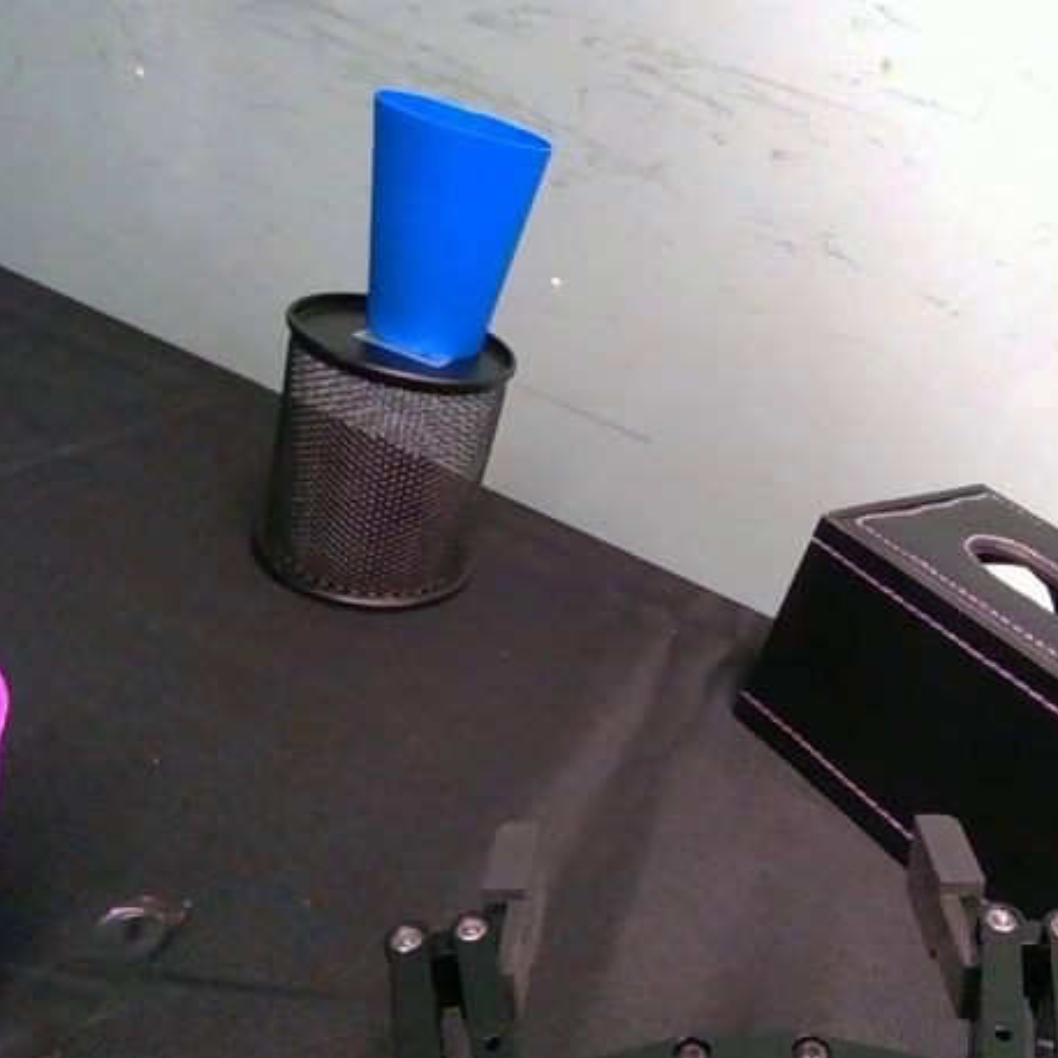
**Question:** What does the blue cup measure lengthwise?
**Answer:** The actual length of the blue cup is close to 9.6 cm.

